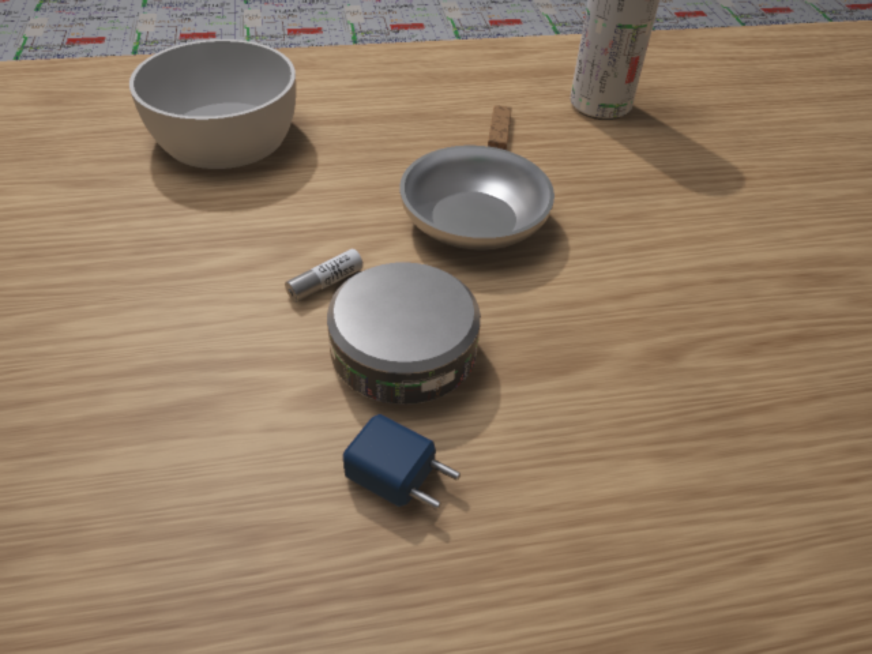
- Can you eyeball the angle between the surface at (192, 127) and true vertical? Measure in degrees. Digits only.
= 2
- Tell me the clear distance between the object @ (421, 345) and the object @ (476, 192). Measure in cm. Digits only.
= 3.7
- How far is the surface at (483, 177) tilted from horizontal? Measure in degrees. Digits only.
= 37
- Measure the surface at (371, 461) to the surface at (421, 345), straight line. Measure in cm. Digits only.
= 6.9
